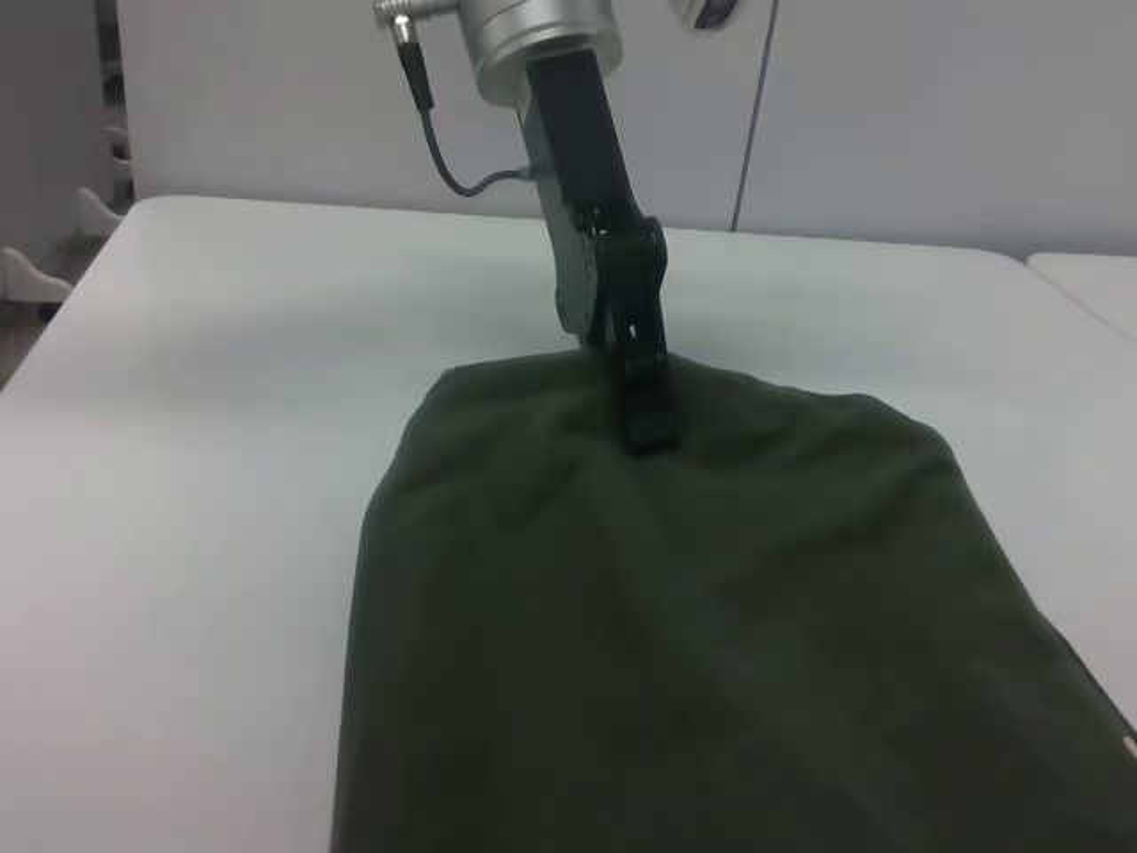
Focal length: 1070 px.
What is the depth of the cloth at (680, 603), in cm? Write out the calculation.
True size ≈ 23.6 cm
Endpoints: (354, 603), (1031, 603)
Apparent size = 1031 − 354 = 677 px
Depth = focal length × true size / apparent size = 1070 × 23.6 / 677 = 37.3 cm
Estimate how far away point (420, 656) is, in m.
0.32
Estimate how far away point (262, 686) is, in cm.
32.3
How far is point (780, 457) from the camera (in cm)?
45.9
